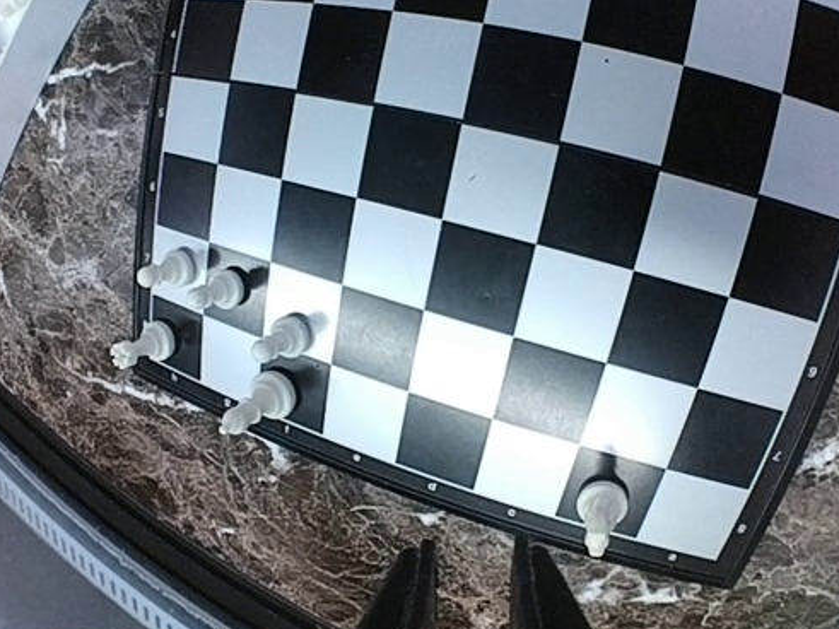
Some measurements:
### From the end effector's own viewpoint, up or down to point at the chessboard at x=549, y=130? Use a full sentence.
To line up on the chessboard at x=549, y=130, the camera view shows the gripper should go up.

### Based on this wrist cam shot, is the chessboard at x=549, y=130 left of where the TCP is now? Return a boolean.
false

### Report the distance the chessboard at x=549, y=130 lies ahead of the fingertips along the gripper's heading. Use a full sentence.
Only counting the approach direction, the chessboard at x=549, y=130 is forward of the fingertip plane by 11.4cm.

